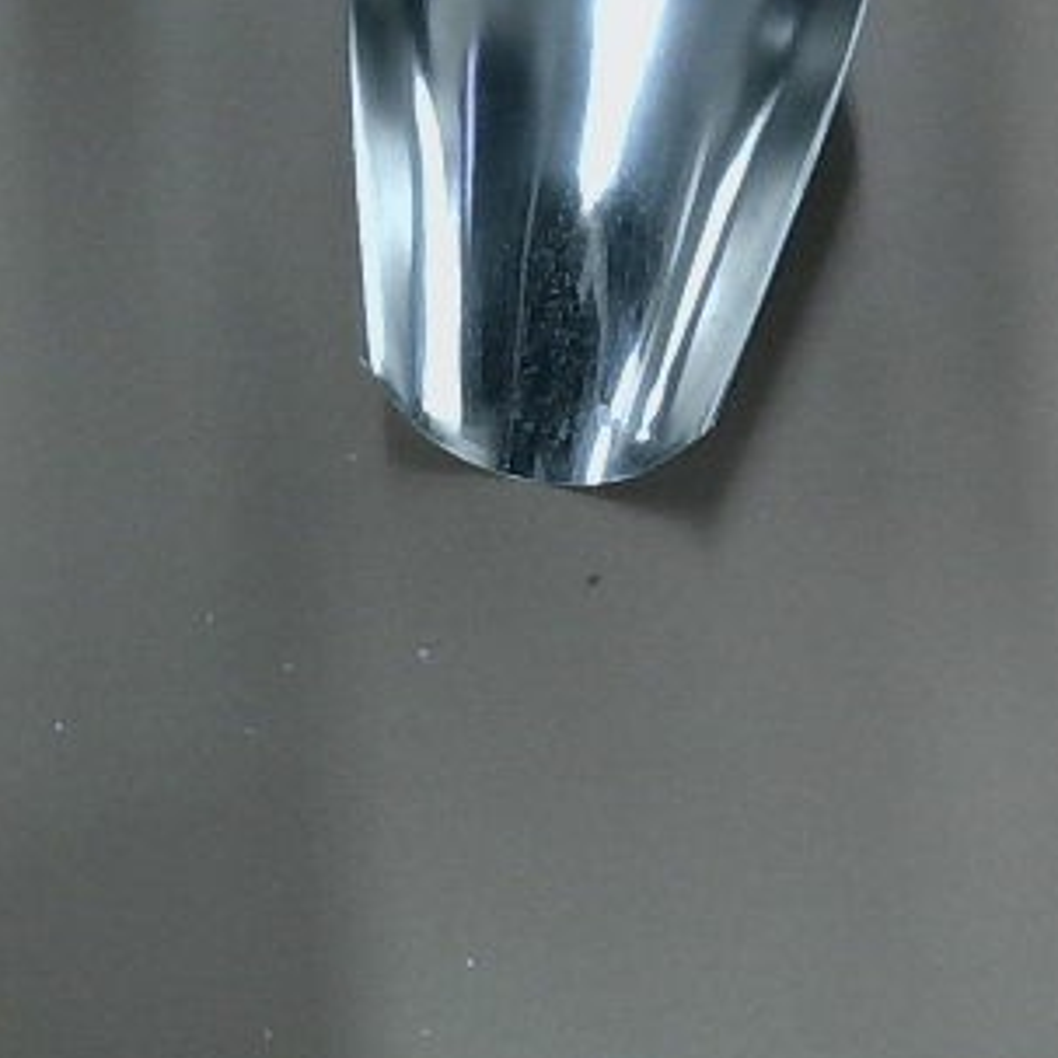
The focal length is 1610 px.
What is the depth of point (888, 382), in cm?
33.4
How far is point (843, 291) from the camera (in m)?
0.33
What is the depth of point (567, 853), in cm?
33.0
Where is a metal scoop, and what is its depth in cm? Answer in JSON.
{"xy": [602, 15], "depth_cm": 30.6}
